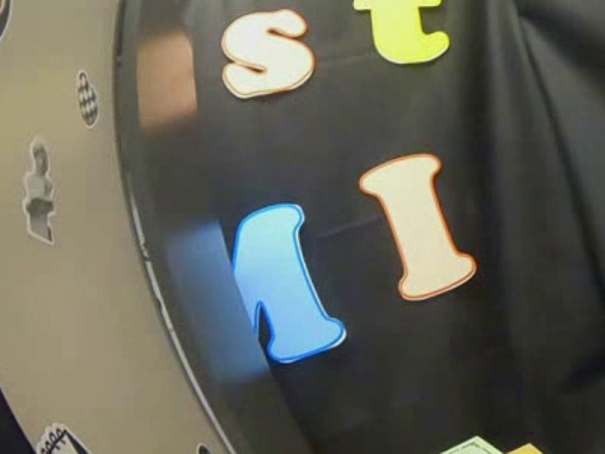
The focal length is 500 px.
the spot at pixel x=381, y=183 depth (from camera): 92.3 cm
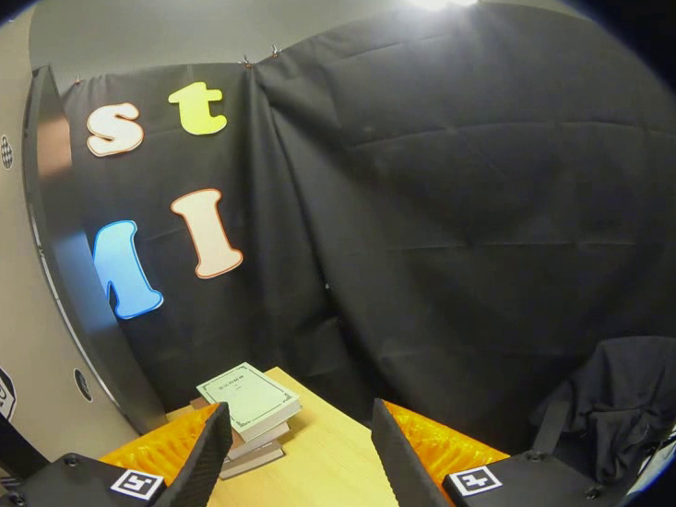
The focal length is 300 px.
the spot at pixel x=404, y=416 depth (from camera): 12.0 cm
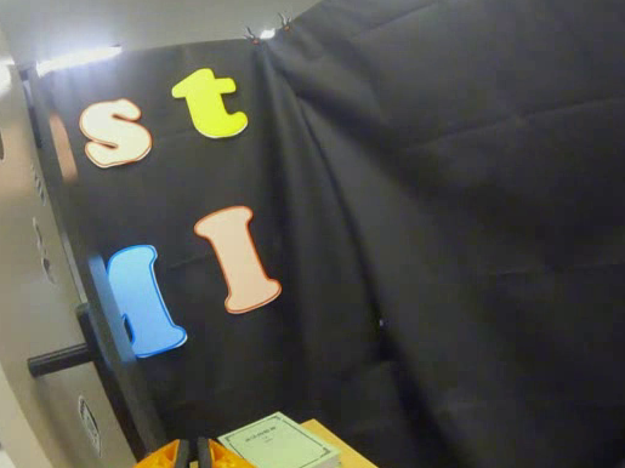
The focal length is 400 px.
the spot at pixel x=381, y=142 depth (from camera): 95.0 cm
